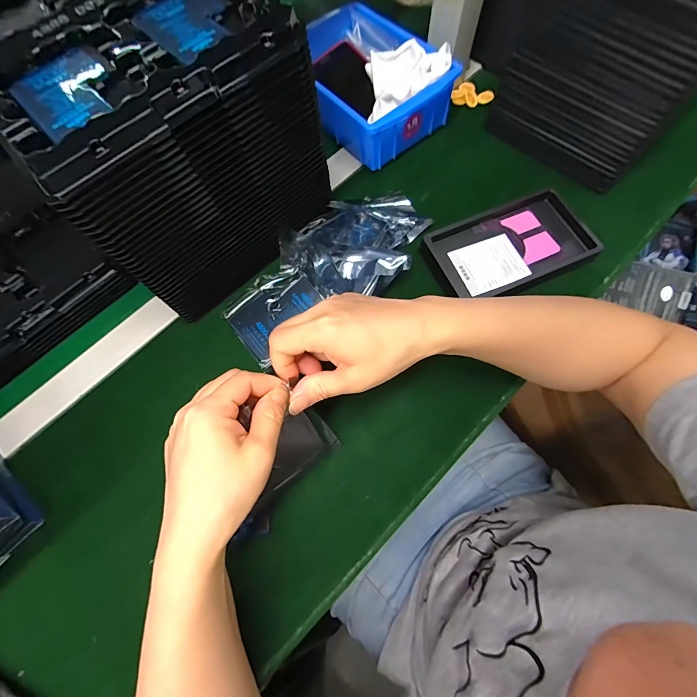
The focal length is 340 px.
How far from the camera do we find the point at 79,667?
28.1 cm

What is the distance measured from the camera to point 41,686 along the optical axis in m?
0.275

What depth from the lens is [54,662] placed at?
0.283 m

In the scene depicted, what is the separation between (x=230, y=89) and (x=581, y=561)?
406 mm

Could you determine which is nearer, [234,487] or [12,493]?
[234,487]

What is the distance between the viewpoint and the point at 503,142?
430mm

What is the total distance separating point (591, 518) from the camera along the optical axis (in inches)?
10.23

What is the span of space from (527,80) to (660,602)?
1.515ft

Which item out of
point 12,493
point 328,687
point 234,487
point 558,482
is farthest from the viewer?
point 328,687

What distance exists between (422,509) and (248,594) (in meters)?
0.305

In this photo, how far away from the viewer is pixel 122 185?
239mm

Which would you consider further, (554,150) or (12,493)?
(554,150)

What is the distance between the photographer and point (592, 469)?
0.486 m

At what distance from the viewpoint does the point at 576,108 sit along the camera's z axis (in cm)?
35.3

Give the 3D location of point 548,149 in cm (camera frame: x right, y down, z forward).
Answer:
(23.0, -22.9, 39.6)

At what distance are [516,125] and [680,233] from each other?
495mm

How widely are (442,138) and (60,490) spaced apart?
1.888 ft

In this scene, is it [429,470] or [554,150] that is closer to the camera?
[429,470]

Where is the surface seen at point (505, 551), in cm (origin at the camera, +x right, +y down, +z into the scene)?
(13.4, 17.3, 29.3)

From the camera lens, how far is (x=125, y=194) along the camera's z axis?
0.244 m

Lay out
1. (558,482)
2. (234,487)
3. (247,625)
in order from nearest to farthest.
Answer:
(234,487)
(247,625)
(558,482)

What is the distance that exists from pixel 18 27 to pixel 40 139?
138 millimetres

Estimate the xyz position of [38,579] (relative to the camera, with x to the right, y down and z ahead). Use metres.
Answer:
(-0.275, 0.204, 0.305)
